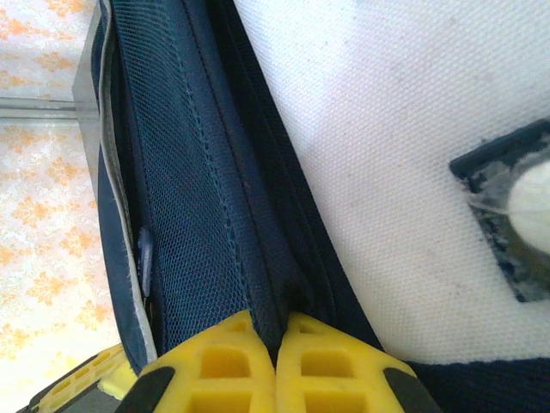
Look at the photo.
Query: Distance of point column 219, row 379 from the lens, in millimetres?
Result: 60
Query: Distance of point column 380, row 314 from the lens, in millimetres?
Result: 84
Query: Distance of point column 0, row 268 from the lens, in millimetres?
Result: 565
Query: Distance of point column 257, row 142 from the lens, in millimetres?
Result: 102
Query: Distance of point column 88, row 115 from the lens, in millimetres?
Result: 557
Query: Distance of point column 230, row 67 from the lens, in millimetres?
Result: 106
